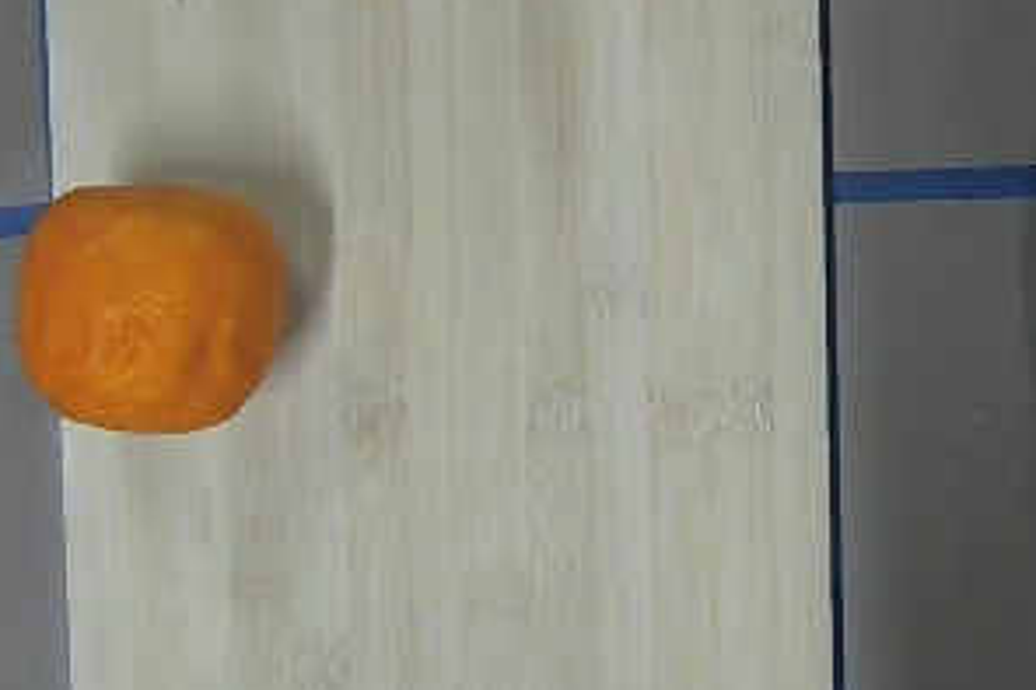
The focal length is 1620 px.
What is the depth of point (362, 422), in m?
0.513
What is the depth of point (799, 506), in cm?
50.9
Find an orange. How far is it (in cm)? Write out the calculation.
Position in the image: (148, 306)
Edges: (19, 308), (288, 308)
Size in the image = 288 - 19 = 269 px
Real size ≈ 7.4 cm
Distance from the camera = focal length × real size / size in the image = 1620 × 7.4 / 269 = 44.6 cm
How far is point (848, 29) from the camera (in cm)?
51.1
